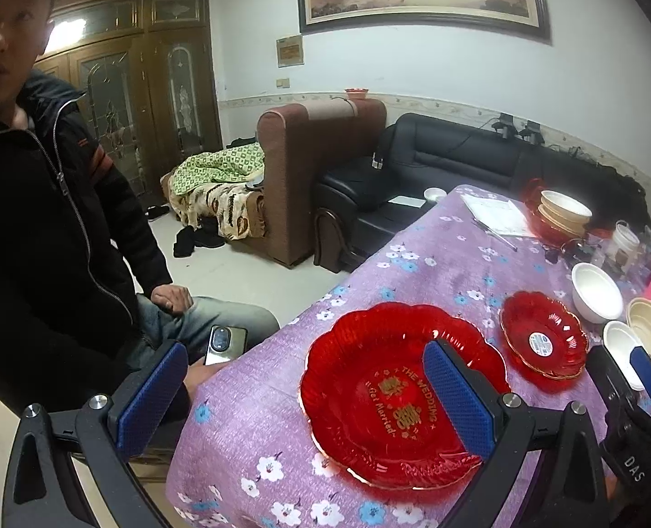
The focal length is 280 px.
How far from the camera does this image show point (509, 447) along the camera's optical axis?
0.048 m

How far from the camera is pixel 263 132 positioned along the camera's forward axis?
48.96 inches

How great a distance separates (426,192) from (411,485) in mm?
1549

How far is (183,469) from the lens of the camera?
0.181m

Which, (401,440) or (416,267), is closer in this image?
(401,440)

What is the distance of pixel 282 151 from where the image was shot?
1.238 metres

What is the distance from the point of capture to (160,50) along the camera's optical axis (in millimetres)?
1880

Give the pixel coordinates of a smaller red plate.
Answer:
[544,340]

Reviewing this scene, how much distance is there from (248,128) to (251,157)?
3.709ft

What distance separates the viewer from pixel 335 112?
1363 mm

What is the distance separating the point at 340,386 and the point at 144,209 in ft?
9.791

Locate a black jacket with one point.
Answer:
(37, 233)

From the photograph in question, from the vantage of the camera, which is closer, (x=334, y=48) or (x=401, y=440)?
(x=401, y=440)

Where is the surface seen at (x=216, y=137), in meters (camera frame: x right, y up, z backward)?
(-1.287, 1.520, -2.942)

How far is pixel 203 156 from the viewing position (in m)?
1.991

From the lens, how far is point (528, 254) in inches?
18.48

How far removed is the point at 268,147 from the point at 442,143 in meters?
1.001

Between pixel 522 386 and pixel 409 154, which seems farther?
pixel 409 154

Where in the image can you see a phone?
(224, 345)

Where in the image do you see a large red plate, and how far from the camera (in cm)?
(387, 392), 26.0 cm

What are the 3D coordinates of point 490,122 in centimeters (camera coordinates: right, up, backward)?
(106.0, 87.5, -138.2)
